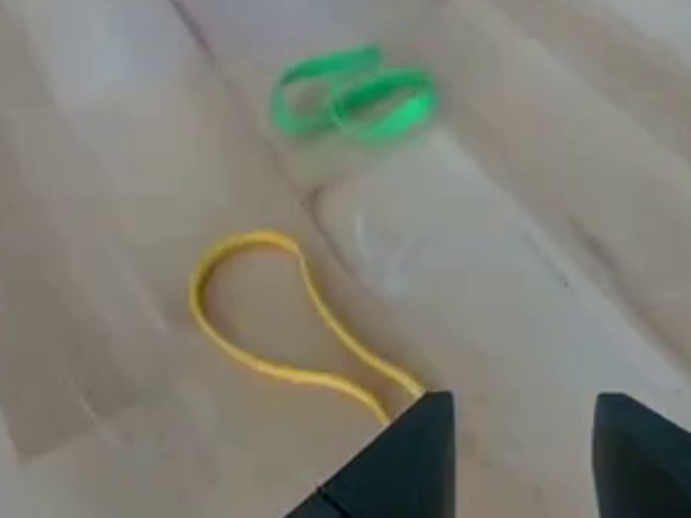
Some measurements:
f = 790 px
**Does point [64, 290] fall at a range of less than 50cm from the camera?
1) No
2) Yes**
2

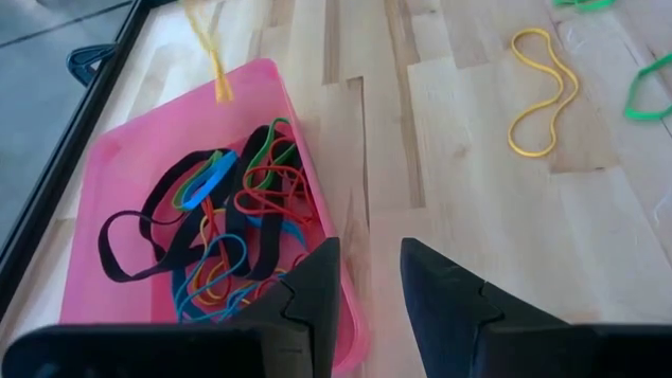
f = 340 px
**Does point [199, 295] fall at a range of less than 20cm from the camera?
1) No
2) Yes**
1

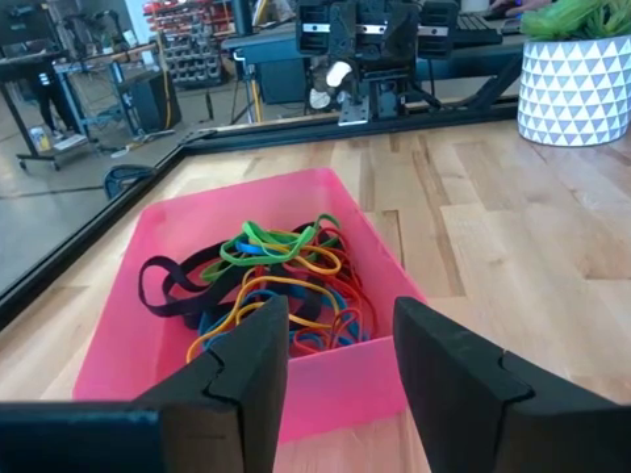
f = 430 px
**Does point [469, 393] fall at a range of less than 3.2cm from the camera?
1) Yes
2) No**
2

